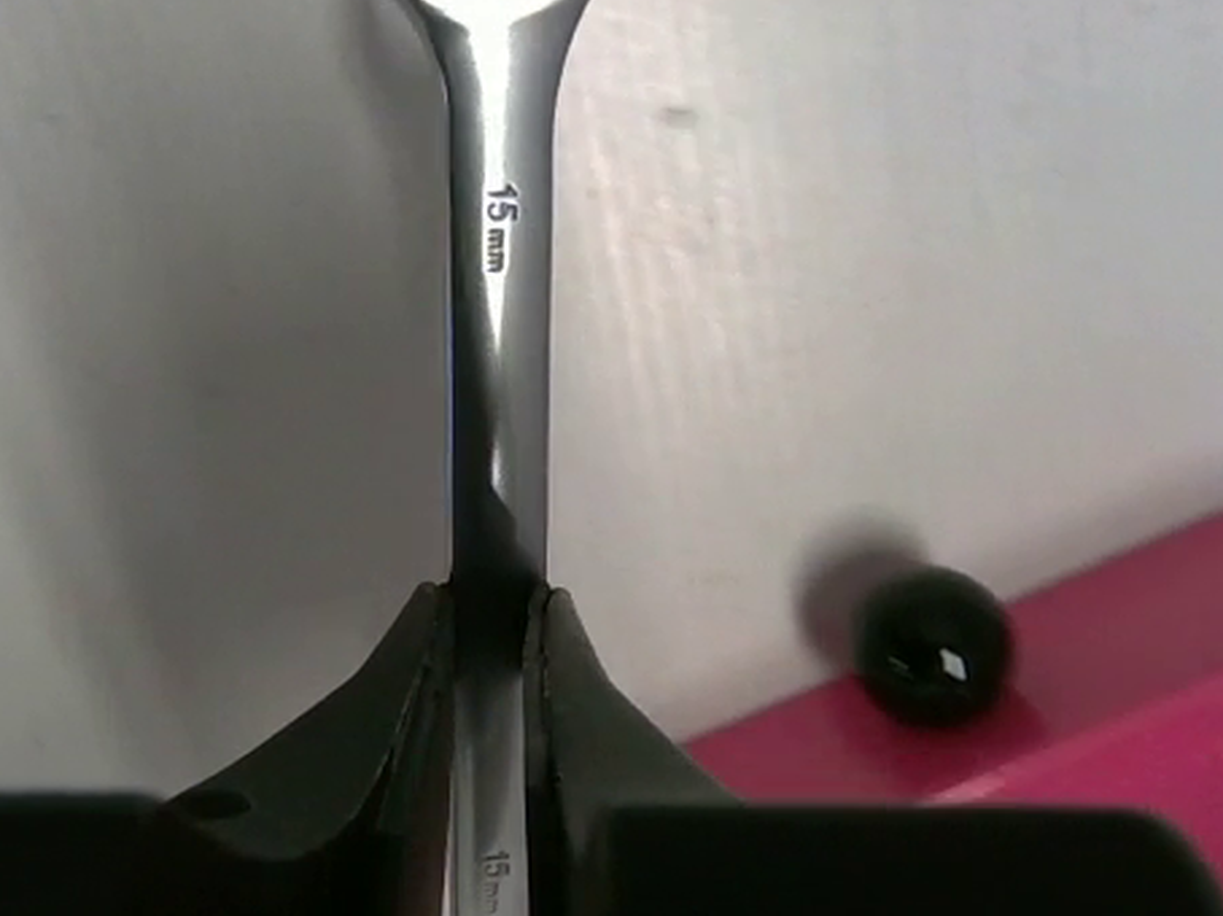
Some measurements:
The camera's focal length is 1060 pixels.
how wide would u say the round black knob is
Use cm. No need to be exact. Answer in a sentence.
=> I'd say 3 centimetres.
